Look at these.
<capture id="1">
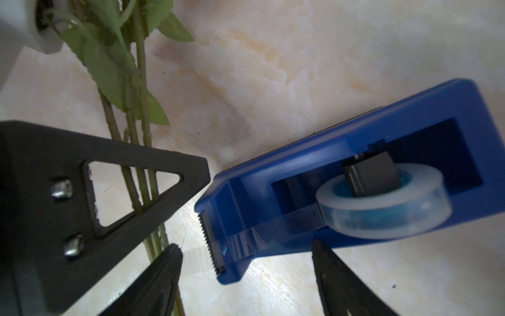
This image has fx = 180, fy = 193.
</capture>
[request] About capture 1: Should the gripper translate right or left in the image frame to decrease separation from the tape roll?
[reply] right
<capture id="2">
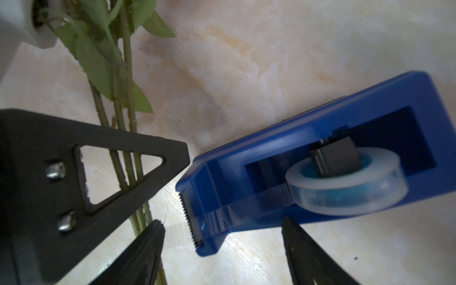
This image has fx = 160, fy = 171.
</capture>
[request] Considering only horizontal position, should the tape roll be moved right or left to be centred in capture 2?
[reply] left
